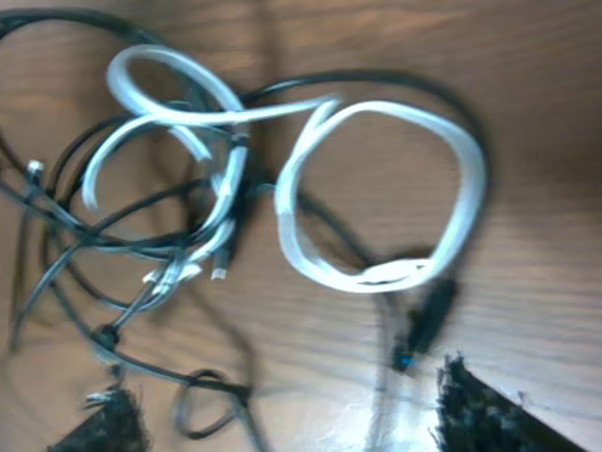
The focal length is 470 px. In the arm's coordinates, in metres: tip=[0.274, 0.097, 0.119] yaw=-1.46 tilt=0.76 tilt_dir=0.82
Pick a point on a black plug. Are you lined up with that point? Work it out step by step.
Black plug: at (429, 317)
Going straight down, the gripper lands at: (433, 367)
Offset right in the picture ≈ -0.001 m
Offset up in the picture ≈ 0.021 m
Picture right, in the arm's axes = (cos(yaw), sin(yaw)) = (cos(-1.46), sin(-1.46)) = (0.111, -0.994)
Picture up, in the arm's axes = (-sin(yaw), cos(yaw)) = (0.994, 0.111)
Move = offset right * picture right + offset up * picture up = -0.001 * (0.111, -0.994) + 0.021 * (0.994, 0.111) = (0.021, 0.003) m
Target = tip + move = (0.274, 0.097) + (0.021, 0.003) = (0.295, 0.100) m
Distance to move = sqrt(0.021^2 + 0.003^2) = 0.021 m
Lined up (within 0.02 m)? 0.021 >= 0.02, so no
